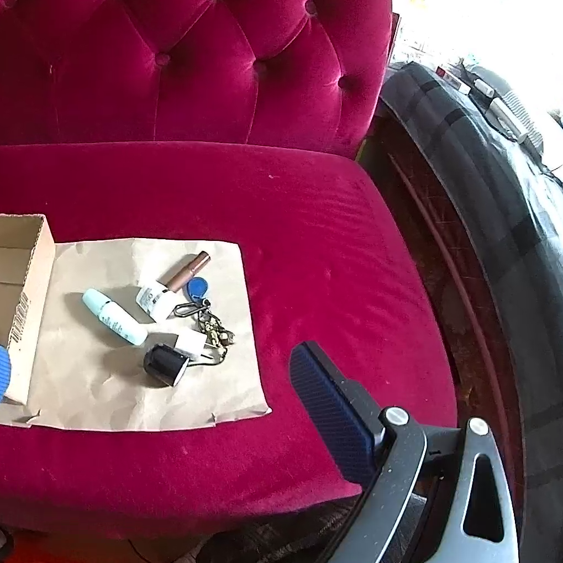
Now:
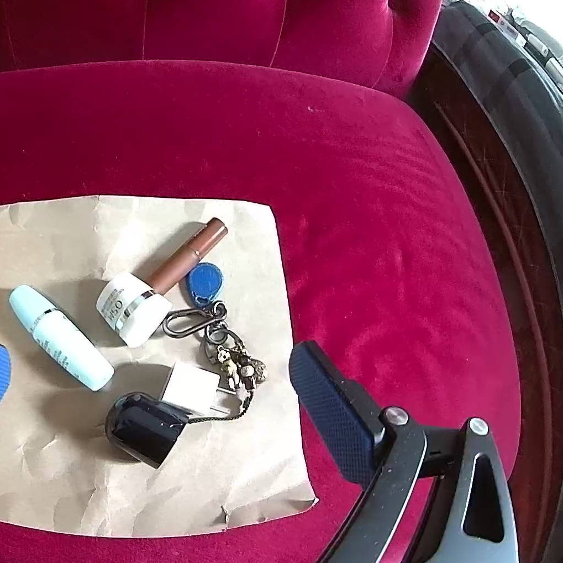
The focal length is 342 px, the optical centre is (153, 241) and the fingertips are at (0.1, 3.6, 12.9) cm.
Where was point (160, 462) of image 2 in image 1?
[174, 387]
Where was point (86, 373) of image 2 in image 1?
[132, 336]
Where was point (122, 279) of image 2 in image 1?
[152, 283]
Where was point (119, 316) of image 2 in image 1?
[150, 303]
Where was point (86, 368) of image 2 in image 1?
[131, 332]
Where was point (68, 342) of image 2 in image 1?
[121, 317]
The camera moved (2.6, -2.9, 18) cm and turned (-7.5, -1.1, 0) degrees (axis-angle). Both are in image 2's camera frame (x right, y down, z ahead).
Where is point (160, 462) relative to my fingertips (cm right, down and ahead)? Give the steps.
Match in image 1: (174, 387)
Lens distortion: too large to triangulate
Depth ≈ 16.4 cm
Right of the camera ≈ 0.4 cm
Down from the camera ≈ 12.5 cm
Offset = (right, down, depth) - fingertips = (0.4, 12.5, 16.4) - (0.1, 3.6, 12.9) = (0.3, 8.9, 3.5) cm
If I closed now, would that point be between the fingertips? no
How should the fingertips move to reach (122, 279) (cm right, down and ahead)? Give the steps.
Match in image 1: (152, 283)
Lens distortion: small
Without the rotation = (152, 283) rotated by (7.5, 1.1, 0) degrees = (159, 238)
Parallax in y = 238 - 279 = -41 px
Pixels from centre = 238 - 241 = -3 px
Depth = (focal length · move down - pixels from centre · move ahead) / parallax = (342 · (-2.9) - (-3) · 18) / (-41) = (-991.8 - (-54)) / (-41) = -937.8 / (-41) = 22.9 cm
Right of the camera = (x - centre x) · depth / focal length = (122 - 153) · 22.9 / 342 = -2.1 cm
Down from the camera = (y - centre y) · depth / focal length = (279 - 241) · 22.9 / 342 = 2.5 cm
Offset = (right, down, depth) - fingertips = (-2.1, 2.5, 22.9) - (0.1, 3.6, 12.9) = (-2.2, -1.1, 10.0) cm
If I closed now, would that point be between the fingertips? no
